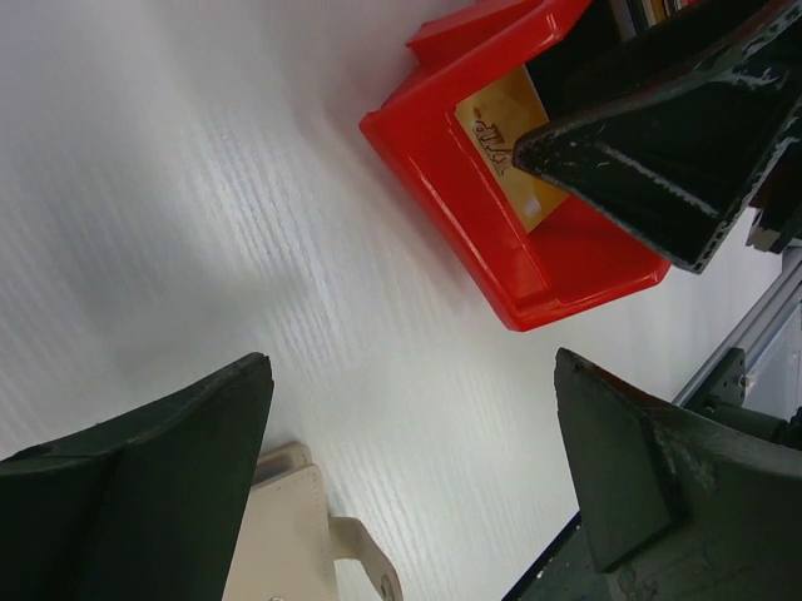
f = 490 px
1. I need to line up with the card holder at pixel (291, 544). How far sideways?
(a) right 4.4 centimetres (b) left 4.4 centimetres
(b) left 4.4 centimetres
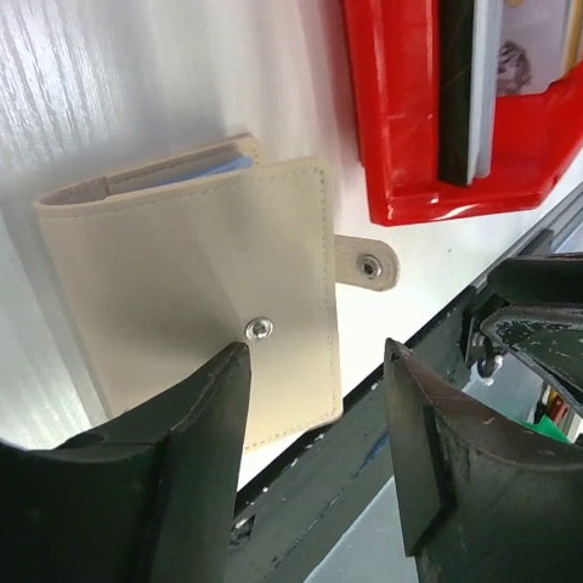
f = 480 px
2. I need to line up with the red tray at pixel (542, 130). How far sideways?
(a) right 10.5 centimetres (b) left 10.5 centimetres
(a) right 10.5 centimetres
